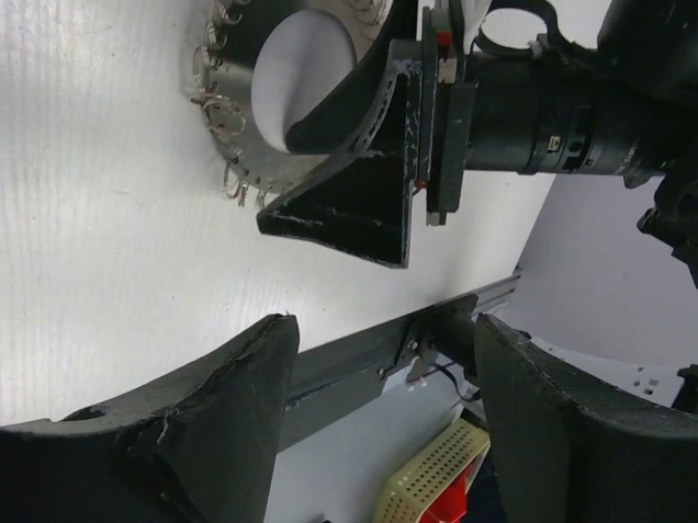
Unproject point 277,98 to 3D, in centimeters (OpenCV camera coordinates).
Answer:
(-3.9, -9.0, 26.7)

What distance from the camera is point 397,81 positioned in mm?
159

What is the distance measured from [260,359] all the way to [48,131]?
14.4 centimetres

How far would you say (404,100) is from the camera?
16.1 cm

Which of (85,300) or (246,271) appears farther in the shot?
(246,271)

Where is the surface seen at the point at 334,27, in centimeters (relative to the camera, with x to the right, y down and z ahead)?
(-0.8, -13.4, 27.5)

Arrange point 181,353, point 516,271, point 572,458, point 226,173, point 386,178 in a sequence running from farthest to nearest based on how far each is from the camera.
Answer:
point 516,271, point 181,353, point 226,173, point 386,178, point 572,458

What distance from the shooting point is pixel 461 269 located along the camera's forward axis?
601 millimetres

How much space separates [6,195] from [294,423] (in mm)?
333

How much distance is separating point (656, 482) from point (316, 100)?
0.903 feet

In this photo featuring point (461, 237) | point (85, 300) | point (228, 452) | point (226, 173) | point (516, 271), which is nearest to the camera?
point (228, 452)

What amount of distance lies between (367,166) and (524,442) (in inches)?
4.88

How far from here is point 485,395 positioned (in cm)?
12.9

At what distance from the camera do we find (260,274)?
32.2cm

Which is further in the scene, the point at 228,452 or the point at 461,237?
the point at 461,237

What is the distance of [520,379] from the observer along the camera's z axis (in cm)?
9.6

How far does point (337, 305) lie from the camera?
41.4 cm

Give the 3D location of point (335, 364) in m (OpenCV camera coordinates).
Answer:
(-0.013, 0.101, 0.467)

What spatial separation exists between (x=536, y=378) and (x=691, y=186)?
0.144 m

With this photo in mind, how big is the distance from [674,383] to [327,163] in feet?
1.214

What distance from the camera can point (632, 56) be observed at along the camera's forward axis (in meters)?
0.170

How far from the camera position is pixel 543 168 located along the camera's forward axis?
20.3 cm
